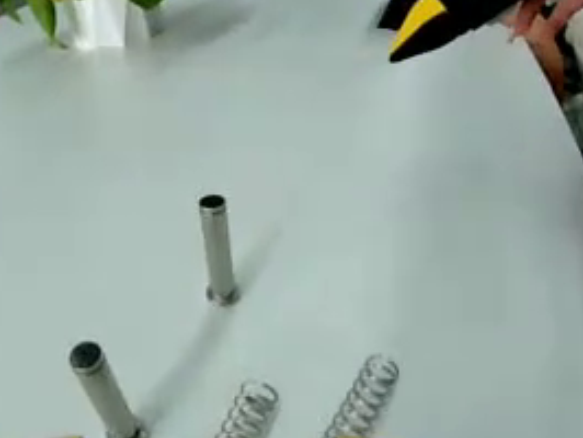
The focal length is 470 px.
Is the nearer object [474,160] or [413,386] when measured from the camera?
[413,386]

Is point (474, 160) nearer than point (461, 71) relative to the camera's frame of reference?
Yes

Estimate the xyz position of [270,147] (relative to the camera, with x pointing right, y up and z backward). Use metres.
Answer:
(-0.015, 0.054, -0.348)

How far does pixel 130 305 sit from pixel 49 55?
539 millimetres

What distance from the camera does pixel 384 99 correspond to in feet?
1.40

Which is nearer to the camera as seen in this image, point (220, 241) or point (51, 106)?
point (220, 241)

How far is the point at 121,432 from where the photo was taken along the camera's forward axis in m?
0.15

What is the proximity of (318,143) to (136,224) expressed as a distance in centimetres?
15.3

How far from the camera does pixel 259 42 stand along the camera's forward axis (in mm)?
566

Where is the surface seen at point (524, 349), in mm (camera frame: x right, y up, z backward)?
(119, -61, -205)

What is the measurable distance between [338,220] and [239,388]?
0.13 meters

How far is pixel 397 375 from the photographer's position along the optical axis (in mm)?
190

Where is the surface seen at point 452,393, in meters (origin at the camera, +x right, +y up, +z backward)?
(0.074, -0.074, -0.187)

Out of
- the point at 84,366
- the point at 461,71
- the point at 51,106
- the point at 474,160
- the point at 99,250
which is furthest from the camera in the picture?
the point at 461,71

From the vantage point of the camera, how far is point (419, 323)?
0.22 m

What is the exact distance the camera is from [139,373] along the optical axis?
0.19 meters

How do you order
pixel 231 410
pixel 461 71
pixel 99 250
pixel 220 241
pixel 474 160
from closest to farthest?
pixel 231 410
pixel 220 241
pixel 99 250
pixel 474 160
pixel 461 71

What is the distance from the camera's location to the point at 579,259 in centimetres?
25.6

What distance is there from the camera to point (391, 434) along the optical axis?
0.17 meters

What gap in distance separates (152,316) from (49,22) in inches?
20.24

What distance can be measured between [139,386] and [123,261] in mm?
85

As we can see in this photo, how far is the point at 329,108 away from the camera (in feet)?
1.33

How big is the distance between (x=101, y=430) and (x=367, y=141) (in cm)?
27.9
